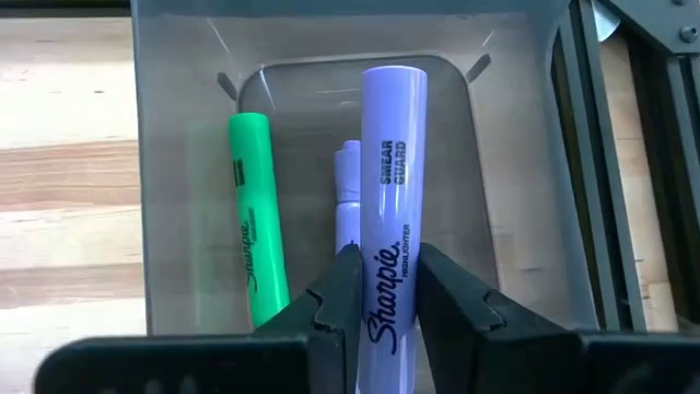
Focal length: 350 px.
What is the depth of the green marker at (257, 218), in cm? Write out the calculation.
Real size ≈ 1.8 cm
Opposite edges: (238, 221), (279, 216)
Size in pixels = sqrt((279 - 238)^2 + (221 - 216)^2) = 41 px
Distance = focal length * real size / size in pixels = 350 * 1.8 / 41 = 15.4 cm
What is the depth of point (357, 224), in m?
0.16
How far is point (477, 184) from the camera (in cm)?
18.1
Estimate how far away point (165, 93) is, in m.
0.17
